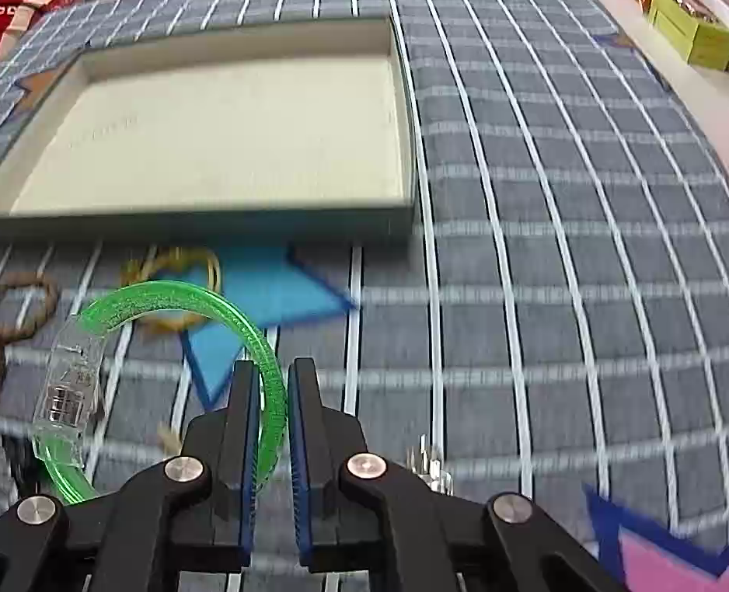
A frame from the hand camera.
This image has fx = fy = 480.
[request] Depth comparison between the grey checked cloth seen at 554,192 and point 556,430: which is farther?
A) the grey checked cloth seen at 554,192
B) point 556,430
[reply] A
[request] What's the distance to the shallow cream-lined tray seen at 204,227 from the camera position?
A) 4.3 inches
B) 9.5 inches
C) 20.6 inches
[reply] B
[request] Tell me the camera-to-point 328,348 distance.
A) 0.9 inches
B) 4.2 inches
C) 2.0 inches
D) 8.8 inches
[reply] D
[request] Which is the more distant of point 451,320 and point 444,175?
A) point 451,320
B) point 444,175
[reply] B
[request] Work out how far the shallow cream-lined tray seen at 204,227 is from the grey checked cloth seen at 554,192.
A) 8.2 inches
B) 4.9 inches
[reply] A
